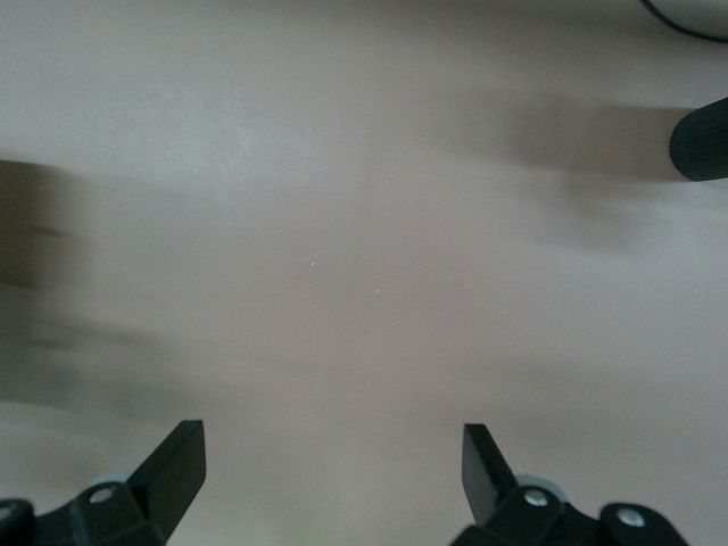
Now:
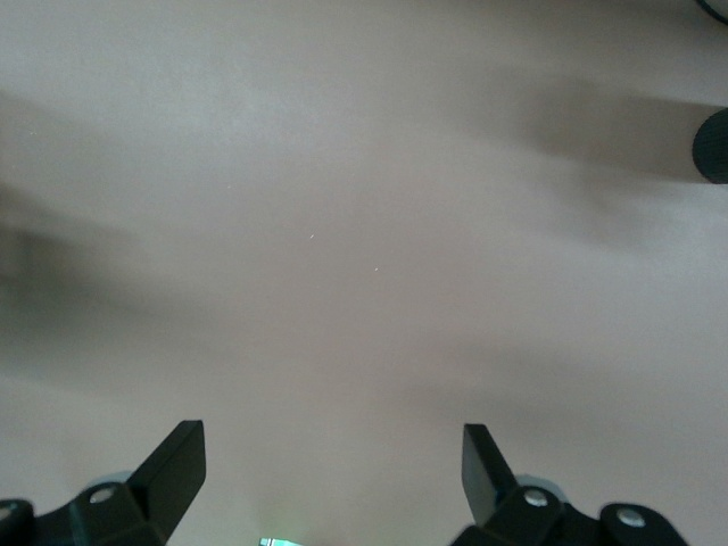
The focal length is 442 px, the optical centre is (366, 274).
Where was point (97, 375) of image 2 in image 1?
[113, 417]
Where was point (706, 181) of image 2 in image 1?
[686, 179]
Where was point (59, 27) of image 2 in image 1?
[63, 89]
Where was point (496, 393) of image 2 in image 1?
[506, 402]
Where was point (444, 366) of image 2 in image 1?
[452, 381]
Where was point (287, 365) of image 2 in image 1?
[298, 392]
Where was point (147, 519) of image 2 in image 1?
on the gripper
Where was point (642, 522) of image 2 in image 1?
on the gripper
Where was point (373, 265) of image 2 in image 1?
[374, 287]
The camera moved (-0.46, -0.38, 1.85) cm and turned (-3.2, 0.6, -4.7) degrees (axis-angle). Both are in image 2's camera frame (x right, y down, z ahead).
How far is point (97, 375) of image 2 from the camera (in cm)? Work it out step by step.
In image 1: (113, 417)
Lens distortion: small
Corrected for the turn = (113, 417) rotated by (3.2, -0.6, 4.7) degrees = (101, 370)
Parallax in y = 370 − 375 = -5 px, too small to triangulate
Depth by eye ≈ 65.0 cm
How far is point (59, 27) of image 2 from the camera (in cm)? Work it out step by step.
In image 1: (63, 89)
Lens distortion: small
Corrected for the turn = (63, 89) rotated by (3.2, -0.6, 4.7) degrees = (66, 32)
Parallax in x = 66 − 59 = 7 px, too small to triangulate
Depth by eye ≈ 57.1 cm
